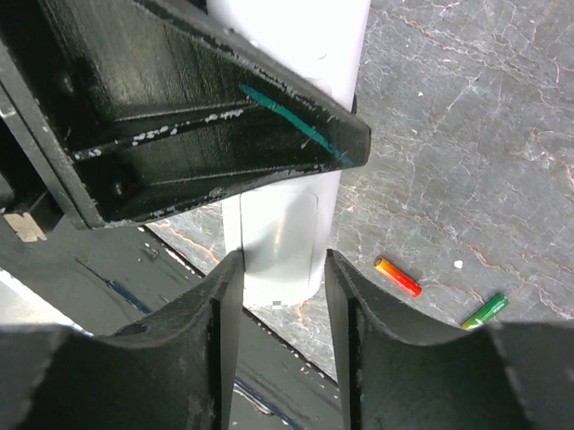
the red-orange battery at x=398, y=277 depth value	28.5 cm.
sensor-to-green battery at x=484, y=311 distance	29.2 cm.
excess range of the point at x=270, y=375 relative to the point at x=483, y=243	4.6 cm.
